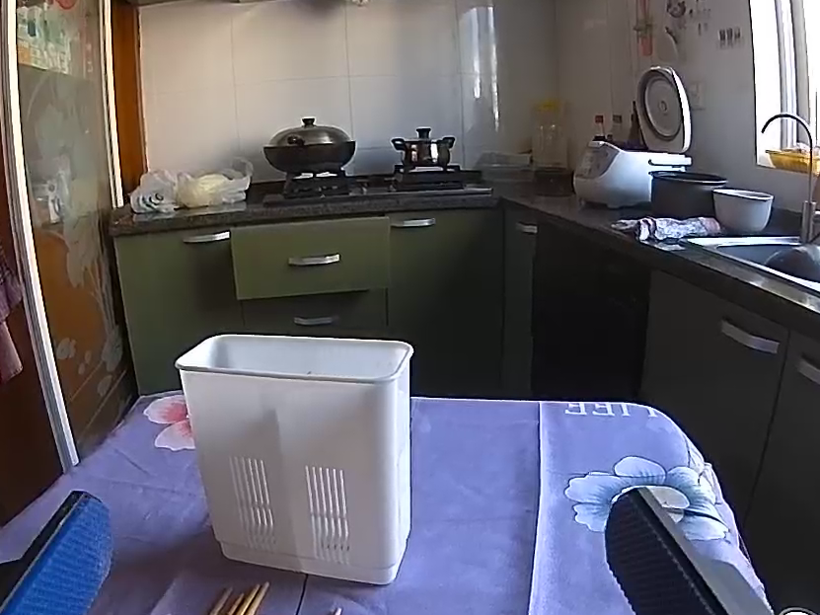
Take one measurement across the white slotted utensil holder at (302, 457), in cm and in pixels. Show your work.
Real size ~ 16.4 cm
Opposite edges: (293, 572), (295, 338)
Apparent size = sqrt((295 - 293)**2 + (572 - 338)**2) = 234 px
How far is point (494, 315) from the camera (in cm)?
201.7
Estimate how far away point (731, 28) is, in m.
1.316
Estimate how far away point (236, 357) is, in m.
0.421
